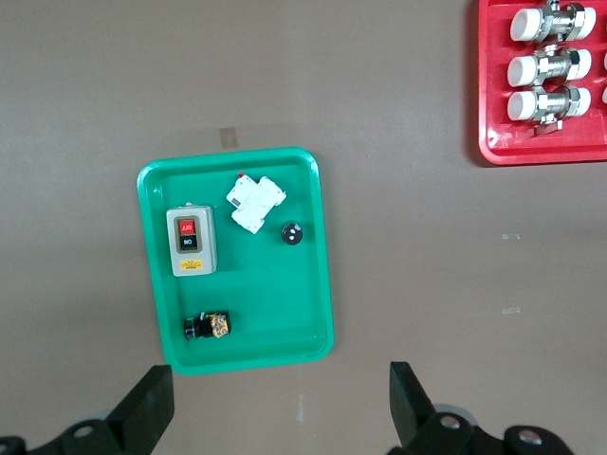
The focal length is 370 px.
Input: I'd like the distance from the camera to the surface at (x=45, y=64). A rough figure will do. Answer in a sentence.
Output: Along the camera's viewing axis, the surface at (x=45, y=64) is 21 inches out.
Input: Please determine how far apart the surface at (x=548, y=148) and the surface at (x=507, y=139) are. A rough figure will do. Answer in a sentence.
Output: The distance of the surface at (x=548, y=148) from the surface at (x=507, y=139) is about 3 inches.
Input: Report the depth value at the surface at (x=64, y=412). A rough figure will do. Answer in a sentence.
Output: From the lens, the surface at (x=64, y=412) is about 24 inches away.
Input: Compute the depth of the surface at (x=507, y=139) in camera coordinates. A rough figure will do. Answer in a sentence.
Output: In this image, the depth of the surface at (x=507, y=139) is roughly 23 inches.
Input: Guess how far the surface at (x=230, y=262) is from the lens. A rough figure will do. Answer in a sentence.
Output: The distance from the camera to the surface at (x=230, y=262) comes out to 23 inches.
Input: What depth would a depth sensor at the camera report for the surface at (x=379, y=61)? A rough figure will do. Answer in a sentence.
Output: From where the picture was taken, the surface at (x=379, y=61) is about 22 inches away.
Input: How far back from the lens is the surface at (x=239, y=337)? A rough figure will do. Answer in a sentence.
Output: The depth at the surface at (x=239, y=337) is 23 inches.
